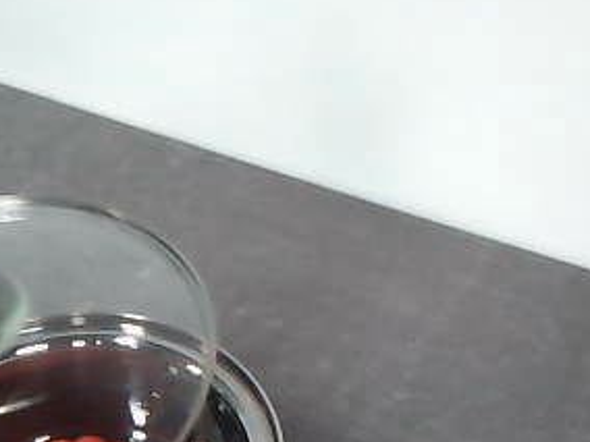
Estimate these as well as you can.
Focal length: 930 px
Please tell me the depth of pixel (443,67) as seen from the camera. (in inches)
33.2 inches

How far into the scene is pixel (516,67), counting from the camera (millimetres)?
813 millimetres

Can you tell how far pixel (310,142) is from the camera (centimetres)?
95.3 centimetres

